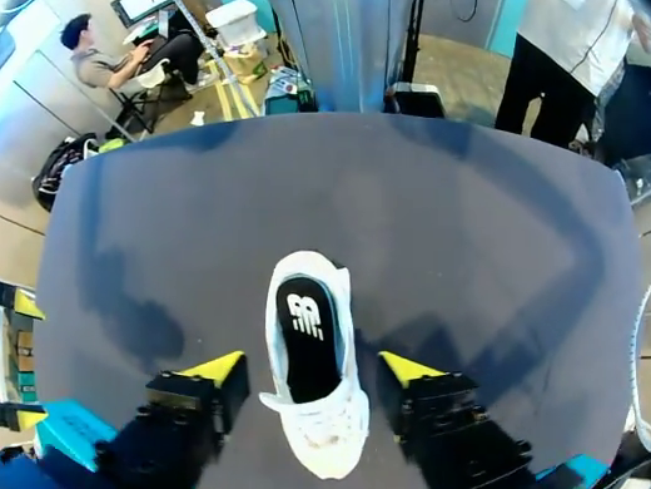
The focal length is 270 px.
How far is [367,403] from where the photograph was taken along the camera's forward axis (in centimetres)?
29.1

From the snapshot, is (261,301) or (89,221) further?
(89,221)

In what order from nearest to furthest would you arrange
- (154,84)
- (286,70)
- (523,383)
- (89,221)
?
(523,383) < (89,221) < (286,70) < (154,84)

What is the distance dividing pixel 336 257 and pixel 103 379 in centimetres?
52.2

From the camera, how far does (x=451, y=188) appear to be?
37.4 cm

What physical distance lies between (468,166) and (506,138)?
13.2cm

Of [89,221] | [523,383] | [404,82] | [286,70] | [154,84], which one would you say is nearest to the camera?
[523,383]

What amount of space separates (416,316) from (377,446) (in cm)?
19.2

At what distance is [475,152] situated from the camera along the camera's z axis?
38.7 centimetres

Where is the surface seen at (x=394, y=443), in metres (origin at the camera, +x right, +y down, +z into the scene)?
(0.099, 0.269, 0.279)

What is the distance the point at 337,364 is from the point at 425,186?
0.925 feet

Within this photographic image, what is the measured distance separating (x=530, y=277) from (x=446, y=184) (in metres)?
0.20

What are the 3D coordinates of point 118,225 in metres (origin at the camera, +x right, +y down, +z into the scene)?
(-0.427, -0.045, 0.425)

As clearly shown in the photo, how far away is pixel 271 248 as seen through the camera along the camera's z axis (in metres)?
0.38

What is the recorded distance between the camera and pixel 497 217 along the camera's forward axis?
35.3cm

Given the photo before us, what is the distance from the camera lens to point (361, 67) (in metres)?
0.59

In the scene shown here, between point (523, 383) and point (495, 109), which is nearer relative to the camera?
point (523, 383)

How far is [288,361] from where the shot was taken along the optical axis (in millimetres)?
276

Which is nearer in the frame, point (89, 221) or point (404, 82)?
point (89, 221)

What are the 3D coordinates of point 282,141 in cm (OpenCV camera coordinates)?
(-7.3, -17.8, 42.8)

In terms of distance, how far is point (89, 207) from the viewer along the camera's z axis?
45.6cm

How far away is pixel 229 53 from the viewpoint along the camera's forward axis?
1326 millimetres

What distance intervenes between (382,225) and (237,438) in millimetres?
382
